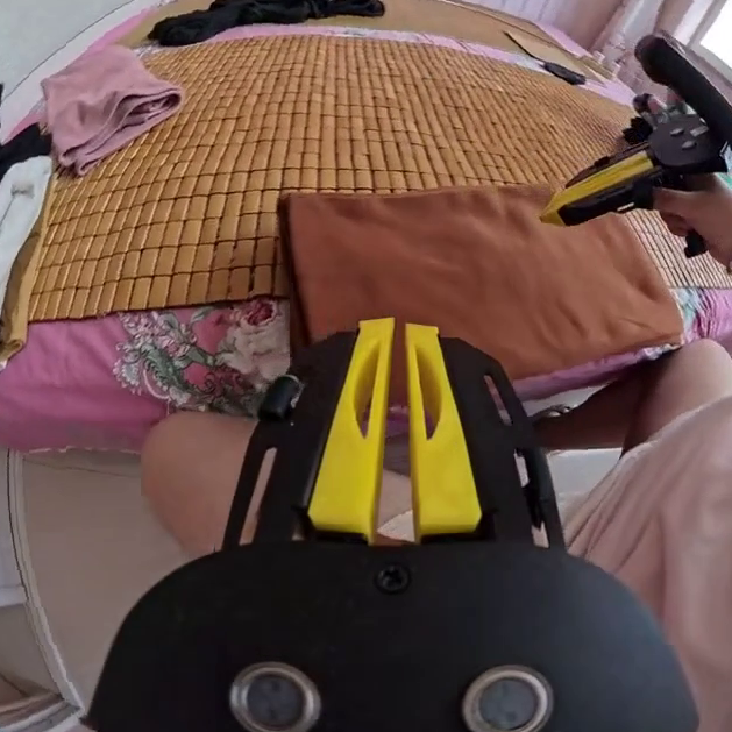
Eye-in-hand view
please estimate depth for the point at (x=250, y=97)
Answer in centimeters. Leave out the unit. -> 38
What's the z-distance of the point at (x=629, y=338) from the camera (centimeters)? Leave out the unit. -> 29
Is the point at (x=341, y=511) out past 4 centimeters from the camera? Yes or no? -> Yes
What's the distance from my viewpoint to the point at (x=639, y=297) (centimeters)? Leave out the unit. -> 30
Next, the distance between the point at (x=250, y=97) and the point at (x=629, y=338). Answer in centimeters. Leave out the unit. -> 62
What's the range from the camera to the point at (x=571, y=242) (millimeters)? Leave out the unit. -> 309
